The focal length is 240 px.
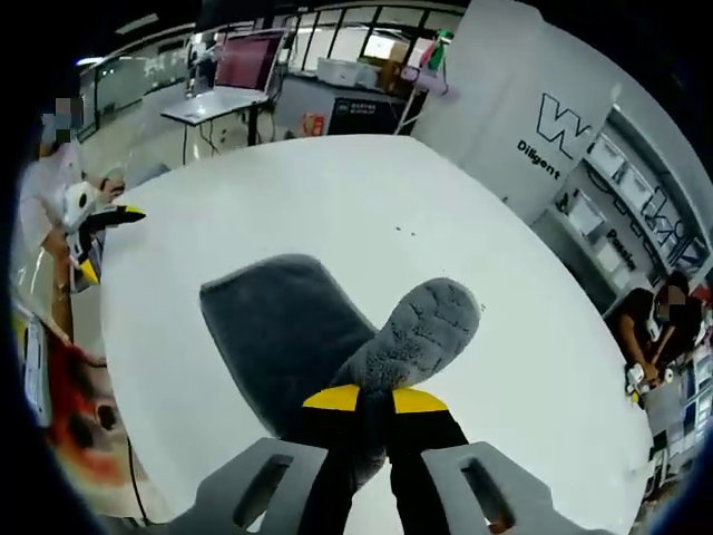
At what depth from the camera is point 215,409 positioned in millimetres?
197

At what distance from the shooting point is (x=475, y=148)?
2.114 meters

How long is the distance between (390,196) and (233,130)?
112.44 inches

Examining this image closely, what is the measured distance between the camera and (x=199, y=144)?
1.860 meters

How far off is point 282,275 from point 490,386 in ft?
1.196

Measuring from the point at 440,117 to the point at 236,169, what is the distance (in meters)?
2.520

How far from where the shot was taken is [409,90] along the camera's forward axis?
1.951m

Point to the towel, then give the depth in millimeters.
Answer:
(291, 334), 272 millimeters

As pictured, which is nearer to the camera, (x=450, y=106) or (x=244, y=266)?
(x=244, y=266)

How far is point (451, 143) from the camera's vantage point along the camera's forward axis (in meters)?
2.239

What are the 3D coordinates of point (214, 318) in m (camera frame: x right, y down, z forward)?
(-0.204, 0.052, 0.257)

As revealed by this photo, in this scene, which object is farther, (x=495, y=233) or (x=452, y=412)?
(x=495, y=233)

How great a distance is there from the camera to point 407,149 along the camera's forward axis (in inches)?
31.90

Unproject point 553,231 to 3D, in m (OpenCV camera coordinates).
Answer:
(1.811, -0.466, 1.780)

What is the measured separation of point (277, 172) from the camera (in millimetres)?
490

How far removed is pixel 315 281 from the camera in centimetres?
33.1

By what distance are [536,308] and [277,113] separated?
305.0 centimetres

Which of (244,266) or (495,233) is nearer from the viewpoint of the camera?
(244,266)
